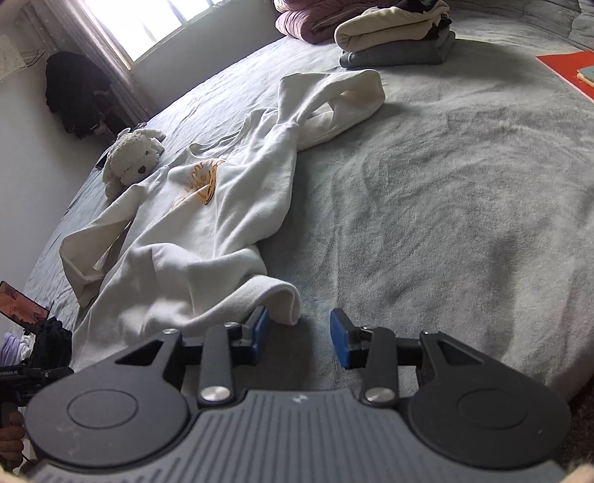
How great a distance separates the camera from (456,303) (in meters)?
0.137

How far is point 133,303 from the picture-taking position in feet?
0.854

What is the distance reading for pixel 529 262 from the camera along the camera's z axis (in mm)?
125

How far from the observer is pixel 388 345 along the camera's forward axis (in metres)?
0.079

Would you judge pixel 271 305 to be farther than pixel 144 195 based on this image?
No

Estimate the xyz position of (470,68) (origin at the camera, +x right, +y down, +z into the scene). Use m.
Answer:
(0.246, -0.246, 0.283)

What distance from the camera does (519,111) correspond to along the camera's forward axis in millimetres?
195

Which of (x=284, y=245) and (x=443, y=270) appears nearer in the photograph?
(x=443, y=270)

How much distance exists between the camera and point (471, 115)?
223 mm

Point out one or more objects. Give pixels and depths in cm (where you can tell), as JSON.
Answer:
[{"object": "white plush dog", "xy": [132, 161], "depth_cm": 55.7}, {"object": "grey bedcover", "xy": [447, 191], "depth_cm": 18.7}, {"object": "orange booklet", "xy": [567, 71]}]

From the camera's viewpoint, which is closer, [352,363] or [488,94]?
[352,363]

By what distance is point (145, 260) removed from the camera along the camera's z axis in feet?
0.839

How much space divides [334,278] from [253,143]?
24.6 centimetres

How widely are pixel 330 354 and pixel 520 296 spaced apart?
0.383ft

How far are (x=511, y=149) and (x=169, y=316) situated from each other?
0.298 meters

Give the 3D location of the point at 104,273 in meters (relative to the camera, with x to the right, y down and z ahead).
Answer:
(-0.310, 0.050, 0.372)

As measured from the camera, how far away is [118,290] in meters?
0.271

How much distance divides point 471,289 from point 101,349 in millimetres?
359
